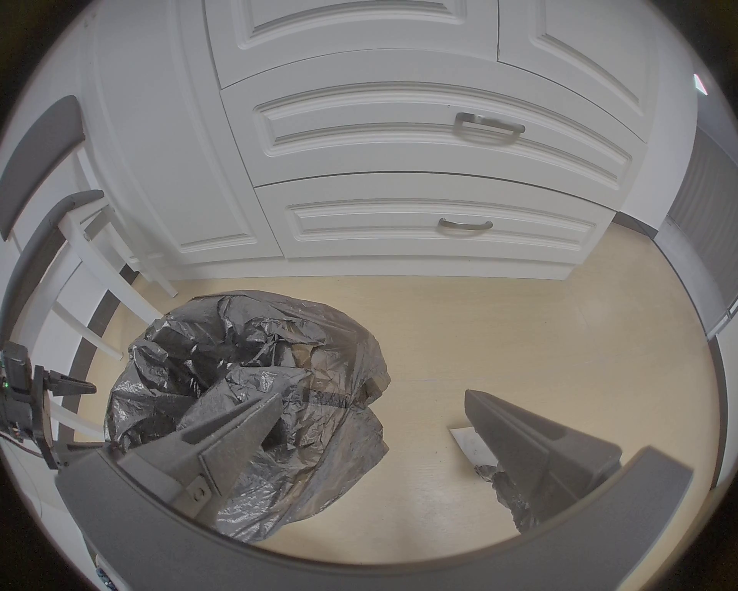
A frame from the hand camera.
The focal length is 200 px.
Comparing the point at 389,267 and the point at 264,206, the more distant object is the point at 389,267.
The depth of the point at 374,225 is 0.38 m.
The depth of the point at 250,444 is 0.06 m.
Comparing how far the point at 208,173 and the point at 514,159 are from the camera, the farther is the point at 208,173.
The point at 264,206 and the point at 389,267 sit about 0.31 m from each other.
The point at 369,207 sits 0.35 m from the camera.
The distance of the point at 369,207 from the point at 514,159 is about 0.26 m.
